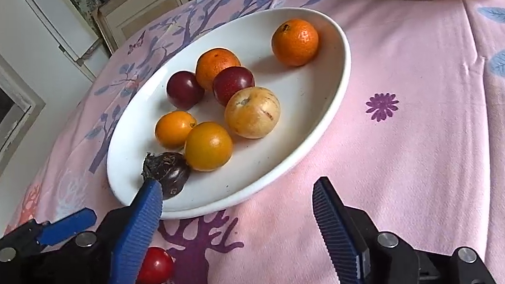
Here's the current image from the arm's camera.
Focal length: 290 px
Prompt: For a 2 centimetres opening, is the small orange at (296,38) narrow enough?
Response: No

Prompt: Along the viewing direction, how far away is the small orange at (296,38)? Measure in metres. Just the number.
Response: 0.247

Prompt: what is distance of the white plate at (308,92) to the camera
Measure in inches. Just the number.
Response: 9.5

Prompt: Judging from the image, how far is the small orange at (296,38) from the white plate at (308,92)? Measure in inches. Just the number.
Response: 1.9

